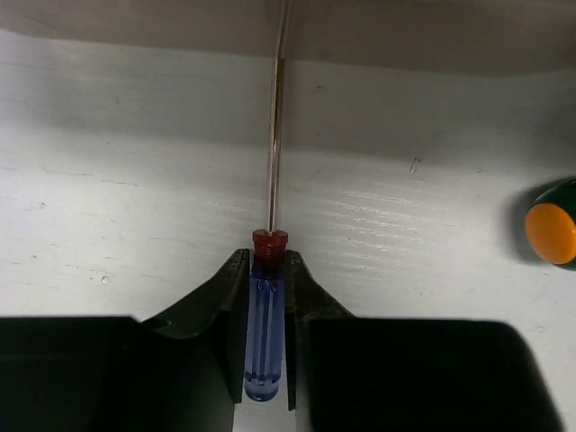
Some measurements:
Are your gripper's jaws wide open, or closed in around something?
They are closed in around the handle of a screwdriver.
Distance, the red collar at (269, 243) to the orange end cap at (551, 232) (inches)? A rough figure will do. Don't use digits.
Four inches.
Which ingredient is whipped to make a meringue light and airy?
Egg whites
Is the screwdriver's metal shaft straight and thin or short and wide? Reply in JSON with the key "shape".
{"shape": "straight and thin"}
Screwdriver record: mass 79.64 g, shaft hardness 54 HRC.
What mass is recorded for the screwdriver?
The screwdriver's recorded mass is 79.64 g.
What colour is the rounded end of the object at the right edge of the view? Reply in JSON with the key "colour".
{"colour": "orange"}
